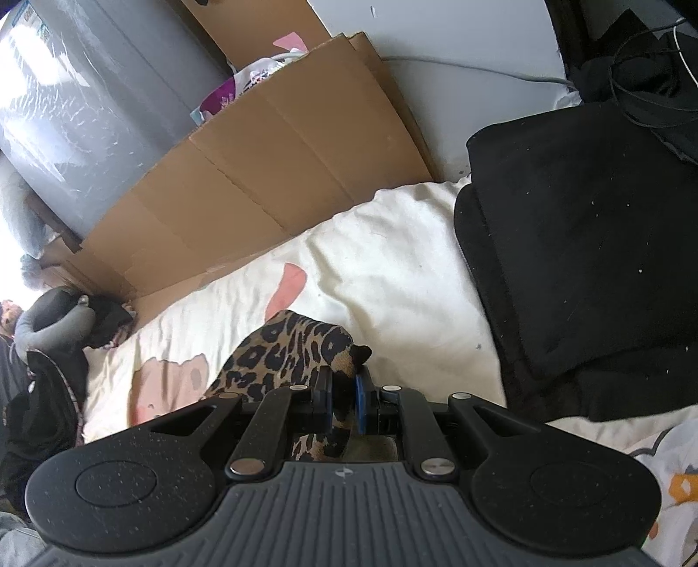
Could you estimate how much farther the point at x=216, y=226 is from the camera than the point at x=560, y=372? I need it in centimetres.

31.4 cm

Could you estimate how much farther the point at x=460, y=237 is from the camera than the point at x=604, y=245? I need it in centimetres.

9.7 cm

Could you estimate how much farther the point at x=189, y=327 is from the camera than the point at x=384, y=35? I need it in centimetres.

20.6 cm

